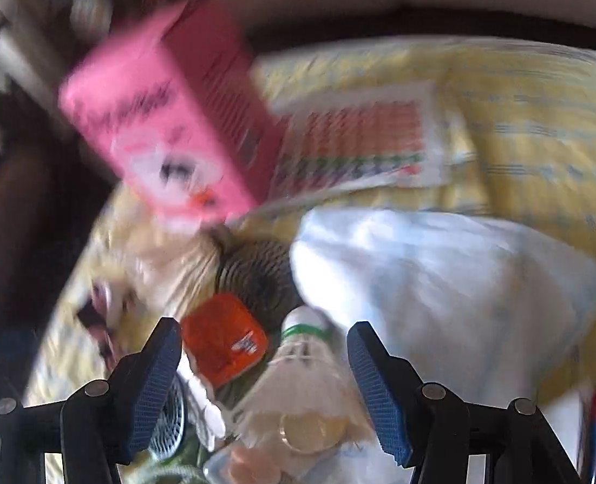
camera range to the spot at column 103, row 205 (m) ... 0.77
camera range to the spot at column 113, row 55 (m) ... 0.16
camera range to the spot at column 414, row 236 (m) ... 0.16
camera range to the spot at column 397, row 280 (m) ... 0.15
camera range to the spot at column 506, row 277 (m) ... 0.13
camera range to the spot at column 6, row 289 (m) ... 0.51
